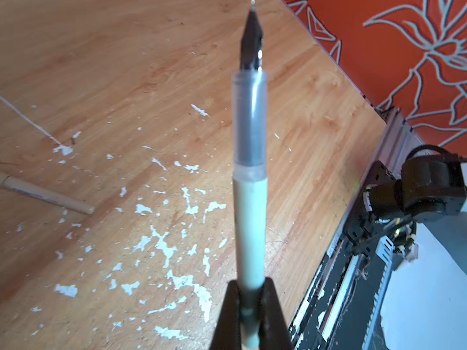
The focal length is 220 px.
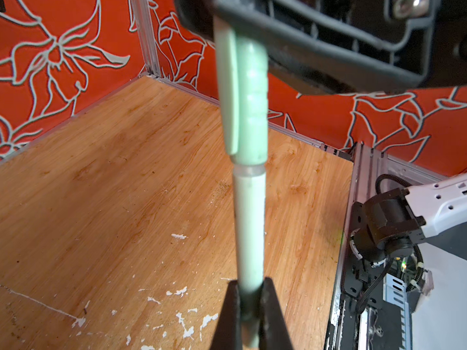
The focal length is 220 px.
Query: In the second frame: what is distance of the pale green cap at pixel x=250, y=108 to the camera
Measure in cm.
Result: 6.4 cm
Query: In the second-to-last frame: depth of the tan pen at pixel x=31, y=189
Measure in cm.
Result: 23.7 cm
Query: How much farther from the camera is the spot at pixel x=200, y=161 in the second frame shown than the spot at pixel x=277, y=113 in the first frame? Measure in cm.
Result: 14.1 cm
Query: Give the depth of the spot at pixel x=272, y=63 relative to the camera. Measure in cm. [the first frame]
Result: 43.3 cm
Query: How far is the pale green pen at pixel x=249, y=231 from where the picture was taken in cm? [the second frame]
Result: 7.8 cm
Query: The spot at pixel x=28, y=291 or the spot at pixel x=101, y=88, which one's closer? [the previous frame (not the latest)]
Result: The spot at pixel x=28, y=291
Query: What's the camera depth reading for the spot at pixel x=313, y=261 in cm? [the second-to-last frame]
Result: 33.6 cm
